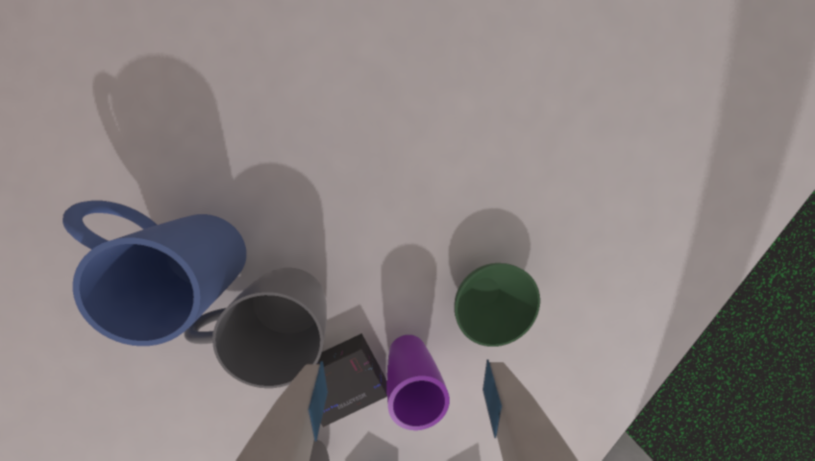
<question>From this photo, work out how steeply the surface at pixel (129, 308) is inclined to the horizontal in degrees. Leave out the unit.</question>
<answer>90</answer>
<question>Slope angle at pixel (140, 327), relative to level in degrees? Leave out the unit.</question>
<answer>90</answer>
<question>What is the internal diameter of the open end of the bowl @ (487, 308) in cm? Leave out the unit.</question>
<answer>8</answer>
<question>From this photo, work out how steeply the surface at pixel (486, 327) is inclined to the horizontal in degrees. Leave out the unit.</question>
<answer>54</answer>
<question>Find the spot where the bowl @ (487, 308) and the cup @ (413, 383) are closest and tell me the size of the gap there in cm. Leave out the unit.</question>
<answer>4</answer>
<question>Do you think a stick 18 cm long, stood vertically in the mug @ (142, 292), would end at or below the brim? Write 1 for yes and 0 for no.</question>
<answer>0</answer>
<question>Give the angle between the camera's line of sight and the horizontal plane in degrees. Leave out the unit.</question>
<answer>76</answer>
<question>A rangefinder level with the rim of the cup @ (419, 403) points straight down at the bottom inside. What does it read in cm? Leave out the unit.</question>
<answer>8</answer>
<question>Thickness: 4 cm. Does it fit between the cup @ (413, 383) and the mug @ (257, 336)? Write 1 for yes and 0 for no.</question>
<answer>1</answer>
